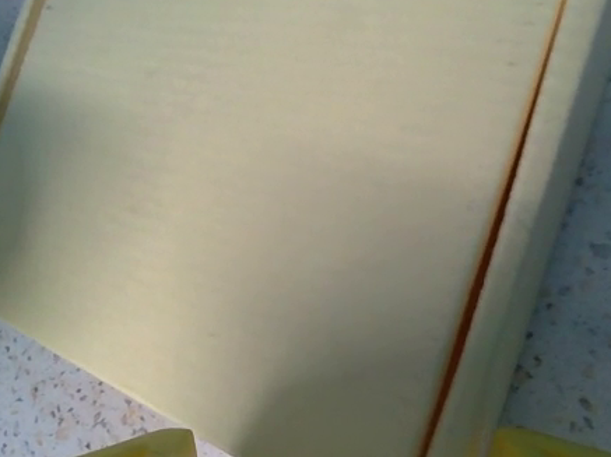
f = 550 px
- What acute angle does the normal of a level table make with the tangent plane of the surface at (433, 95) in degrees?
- 88 deg
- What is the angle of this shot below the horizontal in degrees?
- 58 deg
